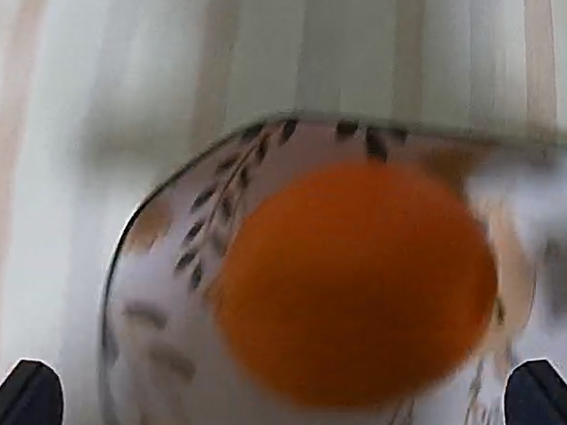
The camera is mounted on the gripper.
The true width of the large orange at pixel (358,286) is 7.9 cm.
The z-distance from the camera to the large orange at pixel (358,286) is 14.6 cm.
